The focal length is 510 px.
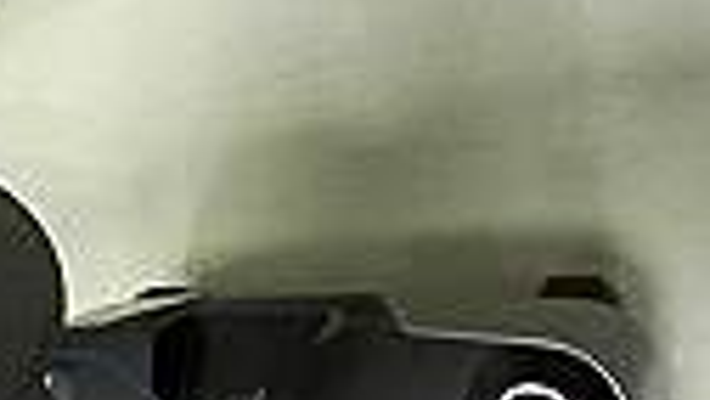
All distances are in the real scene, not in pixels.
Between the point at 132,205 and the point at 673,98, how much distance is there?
83.2 centimetres

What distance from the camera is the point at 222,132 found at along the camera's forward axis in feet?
2.702

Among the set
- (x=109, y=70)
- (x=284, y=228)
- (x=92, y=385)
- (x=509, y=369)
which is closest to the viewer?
(x=509, y=369)

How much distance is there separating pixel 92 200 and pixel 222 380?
60.9 cm

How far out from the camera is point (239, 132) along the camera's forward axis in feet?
2.654

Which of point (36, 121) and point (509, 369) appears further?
point (36, 121)

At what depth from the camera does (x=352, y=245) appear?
71.0cm

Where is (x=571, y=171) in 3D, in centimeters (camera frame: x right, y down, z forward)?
(25.0, -3.3, 59.4)

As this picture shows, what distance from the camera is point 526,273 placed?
0.604m

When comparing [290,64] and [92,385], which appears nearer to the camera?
[92,385]

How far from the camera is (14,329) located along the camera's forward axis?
246 mm

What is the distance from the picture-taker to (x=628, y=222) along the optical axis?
1.843 ft

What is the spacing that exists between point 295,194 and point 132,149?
362mm

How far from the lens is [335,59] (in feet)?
2.415

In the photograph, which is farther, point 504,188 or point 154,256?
point 154,256

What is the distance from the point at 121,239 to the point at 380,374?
70.4cm

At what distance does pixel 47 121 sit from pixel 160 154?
33.9 cm

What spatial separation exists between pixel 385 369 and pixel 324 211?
37.5 cm

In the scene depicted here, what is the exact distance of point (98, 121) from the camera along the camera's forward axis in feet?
3.145

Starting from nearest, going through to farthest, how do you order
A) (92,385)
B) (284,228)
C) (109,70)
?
1. (92,385)
2. (284,228)
3. (109,70)

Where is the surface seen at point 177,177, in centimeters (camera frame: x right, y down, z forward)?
(-30.2, -3.9, 86.2)

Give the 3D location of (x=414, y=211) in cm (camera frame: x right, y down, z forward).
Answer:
(7.8, 1.5, 67.6)

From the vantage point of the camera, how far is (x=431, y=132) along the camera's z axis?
673 millimetres
